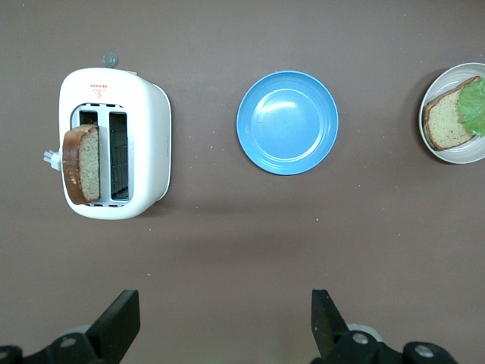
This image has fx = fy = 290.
> Does the toaster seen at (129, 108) lie on the left-hand or right-hand side of the gripper?
left
> Does the bread seen at (81, 140) lie on the left-hand or right-hand side of the gripper?
left
> Estimate how much forward motion is left before the fingertips draw even with the bread seen at (81, 140).
0.216 meters
> For the bread seen at (81, 140), give the up-or-down offset from the gripper's boresight in the wrist image.
0.100 meters up
> Work out how far the toaster is from the camera's viewpoint.
0.416 meters
